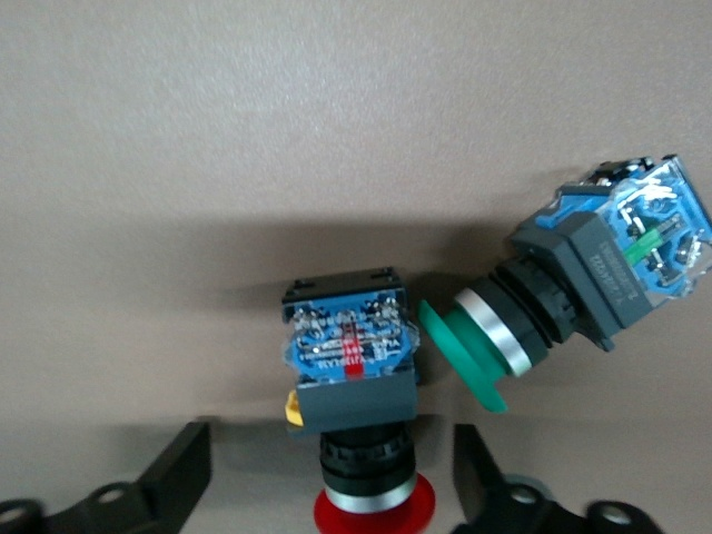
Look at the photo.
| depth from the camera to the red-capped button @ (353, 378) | 115 millimeters. |
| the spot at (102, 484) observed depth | 152 millimeters. |
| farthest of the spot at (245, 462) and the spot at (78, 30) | The spot at (245, 462). |
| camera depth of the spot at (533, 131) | 131 millimeters. |
